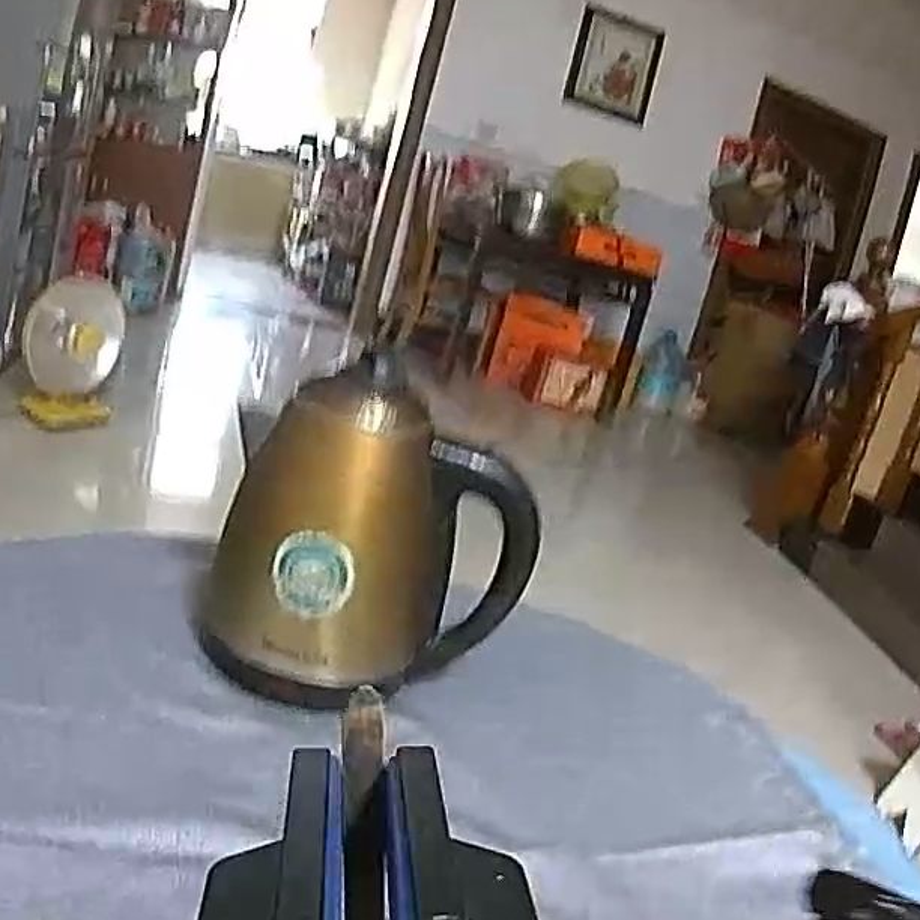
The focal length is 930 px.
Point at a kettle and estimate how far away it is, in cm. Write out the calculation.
Location: (328, 581)
Opposite edges: (232, 679), (461, 443)
Span in pixels = sqrt((461 - 232)^2 + (679 - 443)^2) = 329 px
True span ≈ 22.4 cm
Distance = focal length * true span / span in pixels = 930 * 22.4 / 329 = 63.3 cm
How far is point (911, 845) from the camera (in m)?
1.581
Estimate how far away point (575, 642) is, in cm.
81.0
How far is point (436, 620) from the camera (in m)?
0.661
